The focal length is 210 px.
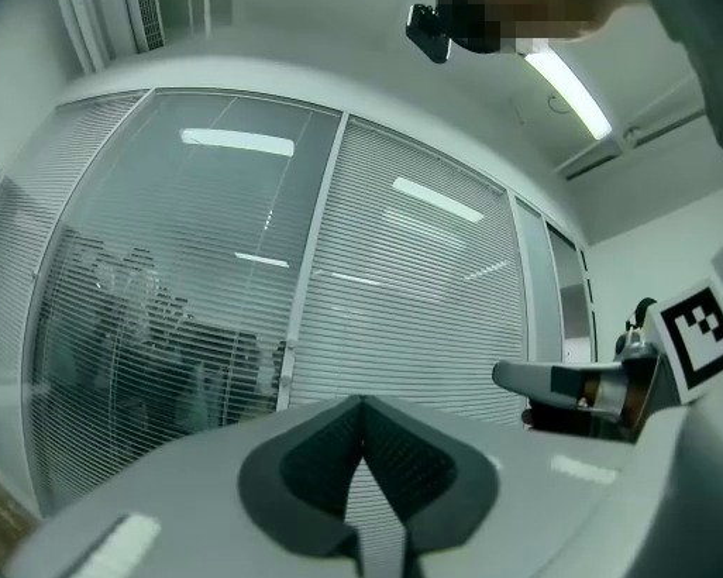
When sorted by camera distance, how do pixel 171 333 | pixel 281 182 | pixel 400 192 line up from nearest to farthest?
pixel 171 333 → pixel 281 182 → pixel 400 192

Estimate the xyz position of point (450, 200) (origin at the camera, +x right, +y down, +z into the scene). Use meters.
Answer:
(0.409, -0.411, 0.905)

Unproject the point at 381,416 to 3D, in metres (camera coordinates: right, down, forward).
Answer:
(0.009, 0.056, 0.085)

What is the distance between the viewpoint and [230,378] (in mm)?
492

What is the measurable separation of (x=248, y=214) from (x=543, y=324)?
140.0 centimetres

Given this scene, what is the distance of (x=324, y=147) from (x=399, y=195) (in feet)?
1.178

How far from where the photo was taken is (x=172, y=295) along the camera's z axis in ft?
1.598

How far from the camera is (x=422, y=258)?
765 millimetres

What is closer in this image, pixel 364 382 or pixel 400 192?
pixel 364 382

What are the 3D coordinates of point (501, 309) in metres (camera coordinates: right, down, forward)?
(0.619, 0.088, 0.840)

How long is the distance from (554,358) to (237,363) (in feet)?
4.717

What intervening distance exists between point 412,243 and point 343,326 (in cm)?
40.2

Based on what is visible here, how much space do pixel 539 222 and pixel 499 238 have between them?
22.66 inches

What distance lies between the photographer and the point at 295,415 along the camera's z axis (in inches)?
3.07

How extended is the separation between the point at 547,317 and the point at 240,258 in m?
1.427

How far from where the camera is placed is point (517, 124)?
1.549 m

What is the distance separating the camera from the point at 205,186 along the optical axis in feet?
1.908

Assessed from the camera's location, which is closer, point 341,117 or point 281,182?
point 281,182

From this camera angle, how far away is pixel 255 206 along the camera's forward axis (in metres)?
0.624

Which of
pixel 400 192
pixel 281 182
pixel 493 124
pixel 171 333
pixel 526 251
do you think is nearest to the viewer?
pixel 171 333

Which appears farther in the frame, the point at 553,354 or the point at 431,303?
the point at 553,354

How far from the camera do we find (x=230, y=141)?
645 mm

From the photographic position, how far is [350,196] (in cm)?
73.9
